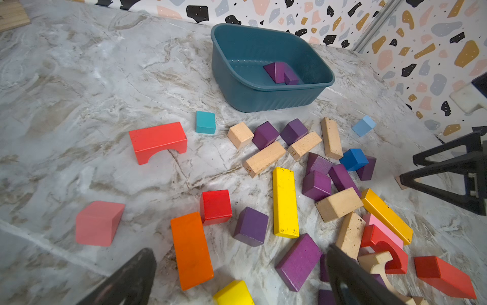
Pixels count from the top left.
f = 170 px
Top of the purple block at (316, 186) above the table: 28 mm.
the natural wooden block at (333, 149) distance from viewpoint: 314 mm.
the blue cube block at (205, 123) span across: 27 mm.
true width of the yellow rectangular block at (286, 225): 32 mm.
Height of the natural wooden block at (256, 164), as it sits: 16 mm.
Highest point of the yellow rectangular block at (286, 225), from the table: 15 mm.
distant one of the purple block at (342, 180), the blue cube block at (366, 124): The blue cube block.
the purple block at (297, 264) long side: 57 mm.
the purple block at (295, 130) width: 40 mm.
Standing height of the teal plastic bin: 62 mm.
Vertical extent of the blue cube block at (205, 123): 15 mm.
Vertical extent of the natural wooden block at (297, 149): 15 mm.
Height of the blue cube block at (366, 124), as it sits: 30 mm.
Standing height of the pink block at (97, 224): 15 mm.
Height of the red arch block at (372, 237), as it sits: 27 mm.
